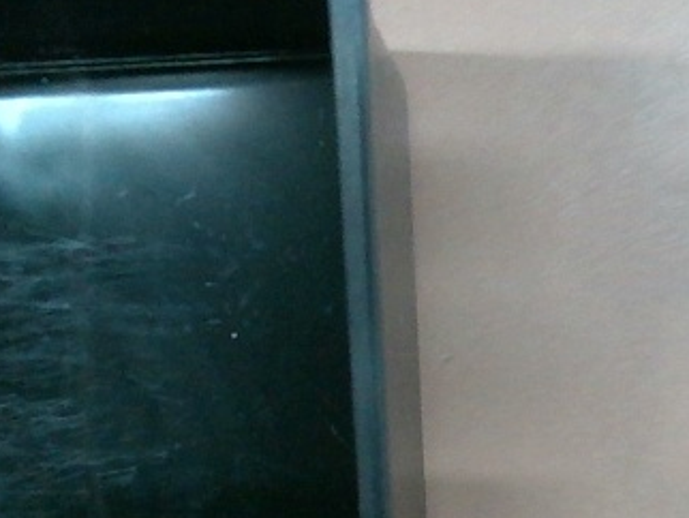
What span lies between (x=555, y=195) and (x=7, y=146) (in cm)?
13.1

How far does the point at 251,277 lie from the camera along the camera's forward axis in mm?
205

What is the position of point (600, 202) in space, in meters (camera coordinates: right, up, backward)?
(0.060, 0.013, -0.191)

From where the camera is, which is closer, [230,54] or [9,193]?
[230,54]

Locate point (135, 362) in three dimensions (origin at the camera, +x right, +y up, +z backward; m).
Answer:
(-0.051, -0.026, -0.215)

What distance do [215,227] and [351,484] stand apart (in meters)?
0.072

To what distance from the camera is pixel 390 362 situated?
11.0cm

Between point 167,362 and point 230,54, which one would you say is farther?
point 167,362

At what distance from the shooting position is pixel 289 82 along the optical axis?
0.640 feet

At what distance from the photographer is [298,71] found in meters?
0.194

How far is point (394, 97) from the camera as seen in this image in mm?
176

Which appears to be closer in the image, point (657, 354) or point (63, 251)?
point (657, 354)

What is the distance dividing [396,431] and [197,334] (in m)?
0.102

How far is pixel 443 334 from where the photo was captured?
7.98 inches

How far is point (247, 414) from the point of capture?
21.1 centimetres

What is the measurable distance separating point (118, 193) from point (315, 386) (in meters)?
0.066

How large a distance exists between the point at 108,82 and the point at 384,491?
0.443ft

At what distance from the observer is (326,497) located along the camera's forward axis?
20.9cm

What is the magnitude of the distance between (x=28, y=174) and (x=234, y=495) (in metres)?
0.093

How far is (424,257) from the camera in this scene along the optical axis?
0.661 ft

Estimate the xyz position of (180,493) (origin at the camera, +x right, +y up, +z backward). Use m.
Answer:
(-0.042, -0.061, -0.218)
